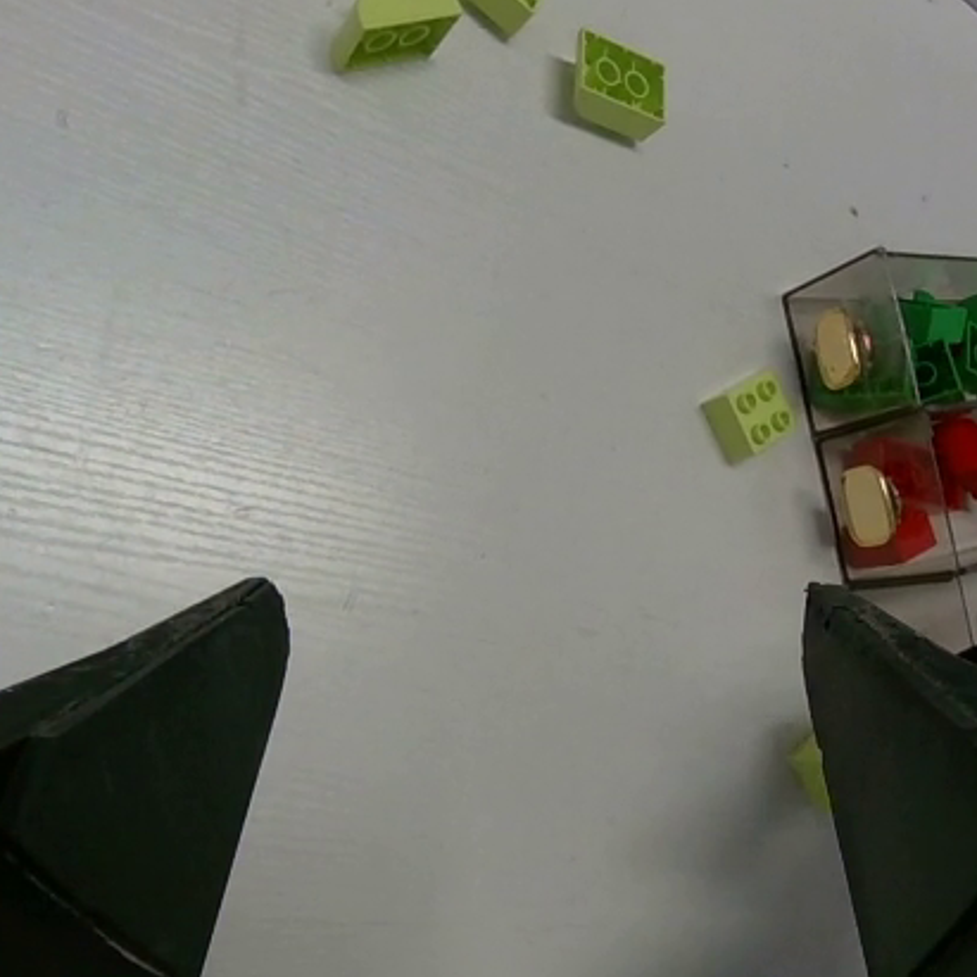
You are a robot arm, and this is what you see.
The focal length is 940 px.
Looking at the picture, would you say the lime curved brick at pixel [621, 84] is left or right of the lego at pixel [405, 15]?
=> right
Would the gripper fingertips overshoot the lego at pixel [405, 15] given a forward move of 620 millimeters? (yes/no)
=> yes
